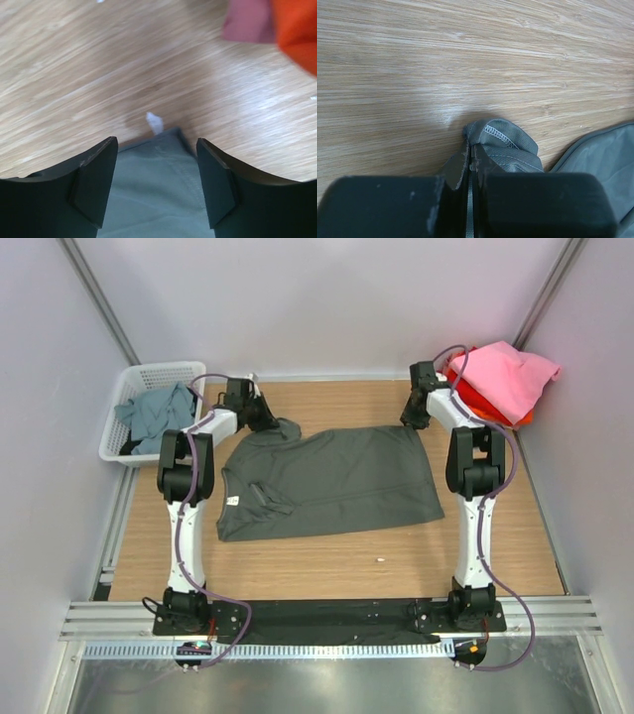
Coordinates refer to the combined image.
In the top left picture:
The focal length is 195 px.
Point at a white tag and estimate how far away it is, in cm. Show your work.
Pixel: (154, 122)
Endpoints: (150, 112), (161, 132)
Size in the image = √((161 − 150)² + (132 − 112)²) = 23 px
True size ≈ 1.9 cm
Distance = focal length × true size ÷ size in the image = 195 × 1.9 ÷ 23 = 16.1 cm
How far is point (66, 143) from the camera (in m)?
0.178
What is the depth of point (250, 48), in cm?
13.2
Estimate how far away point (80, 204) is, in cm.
8.2
